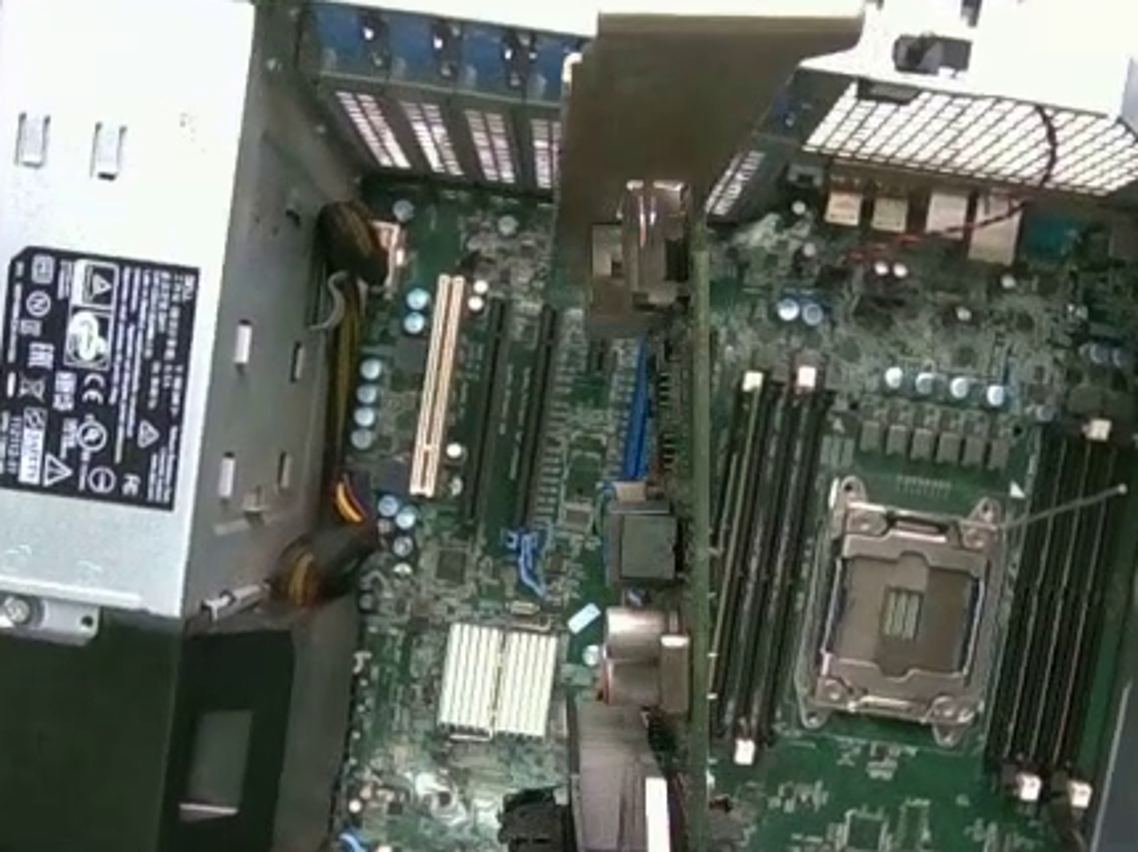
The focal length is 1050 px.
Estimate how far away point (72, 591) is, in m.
0.28
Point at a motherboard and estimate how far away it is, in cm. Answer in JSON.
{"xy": [935, 411], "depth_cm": 41.5}
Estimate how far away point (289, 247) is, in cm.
33.2
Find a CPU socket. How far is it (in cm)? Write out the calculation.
Position in the image: (906, 612)
Opposite edges: (886, 716), (921, 513)
Apparent size = √((921 - 886)² + (716 - 513)²) = 206 px
Actual size ≈ 8.3 cm
Depth = focal length × actual size / apparent size = 1050 × 8.3 / 206 = 42.3 cm
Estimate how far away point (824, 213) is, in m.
0.40
